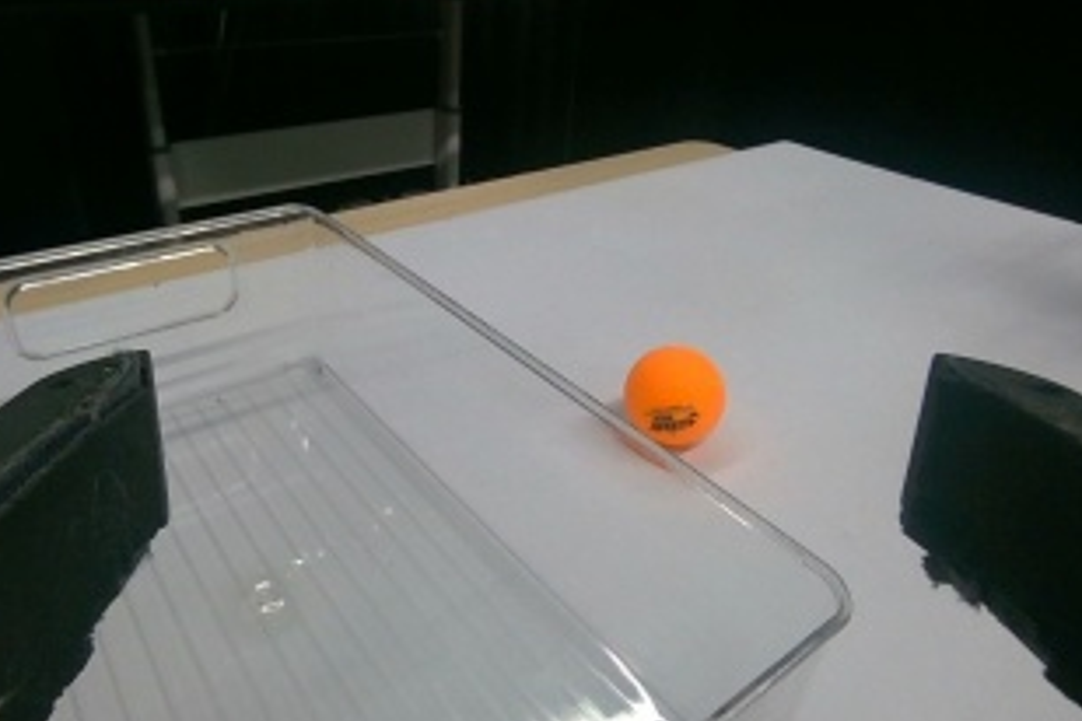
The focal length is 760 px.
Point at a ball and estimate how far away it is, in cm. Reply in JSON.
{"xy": [674, 393], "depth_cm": 29.9}
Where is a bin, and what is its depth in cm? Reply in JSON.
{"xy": [320, 540], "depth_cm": 26.5}
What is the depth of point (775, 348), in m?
0.397
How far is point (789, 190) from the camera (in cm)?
62.2
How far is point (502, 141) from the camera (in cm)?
247.2
